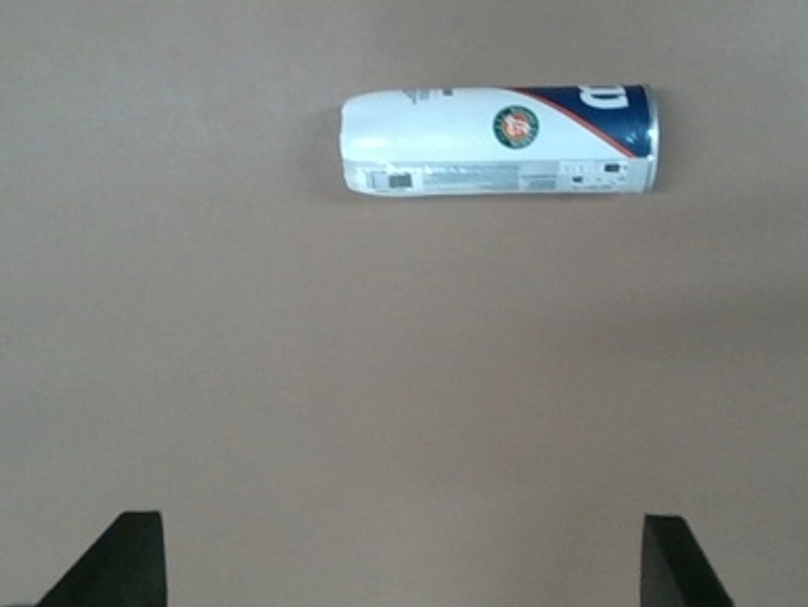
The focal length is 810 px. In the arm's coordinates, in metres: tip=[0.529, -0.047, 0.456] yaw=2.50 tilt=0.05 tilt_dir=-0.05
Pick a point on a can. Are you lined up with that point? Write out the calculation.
Can: pixel (455, 141)
Spot straight below the gripper: (465, 268)
Gap right in the picture ≈ -0.003 m
Gap up in the picture ≈ 0.095 m
Picture right, in the arm's axes = (cos(yaw), sin(yaw)) = (cos(2.50), sin(2.50)) = (-0.801, 0.598)
Picture up, in the arm's axes = (-sin(yaw), cos(yaw)) = (-0.598, -0.801)
Move = gap right · picture right + gap up · picture up = -0.003 · (-0.801, 0.598) + 0.095 · (-0.598, -0.801) = (-0.054, -0.078) m
New position = tip + move = (0.529, -0.047) + (-0.054, -0.078) = (0.475, -0.125) m
Length of the move = √((-0.054)² + (-0.078)²) = 0.095 m
Lined up (within 0.02 m)? 0.095 ≥ 0.02, so no
